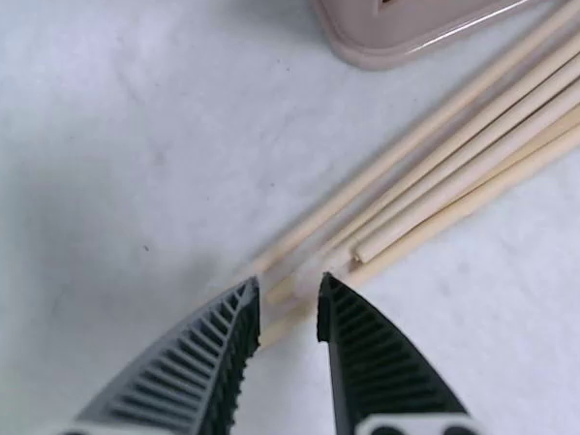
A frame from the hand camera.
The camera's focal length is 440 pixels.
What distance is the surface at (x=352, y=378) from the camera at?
3.7 inches
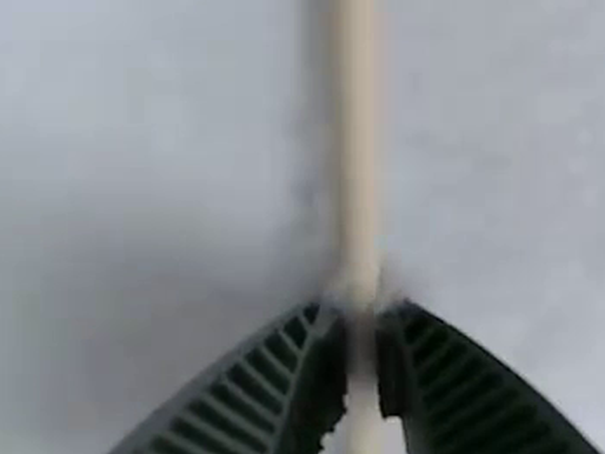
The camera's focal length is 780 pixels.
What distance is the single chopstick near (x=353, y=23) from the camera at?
4.3 inches
